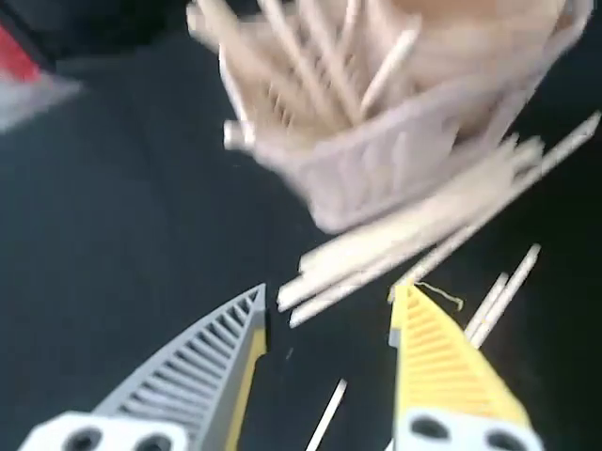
* **pixel (206, 115) or pixel (367, 405) in front:** Pixel (367, 405)
* **pixel (408, 244) camera depth:** 0.311 m
* **dist pixel (458, 204) to pixel (521, 399):** 0.135 m
* **pixel (520, 369) observed depth:** 0.283 m
* **depth reading for pixel (521, 399):** 0.281 m
* **pixel (367, 405) distance from pixel (374, 359):** 0.032 m
* **pixel (520, 369) → pixel (206, 115) length:** 0.305 m
* **pixel (458, 204) depth value:** 0.306 m
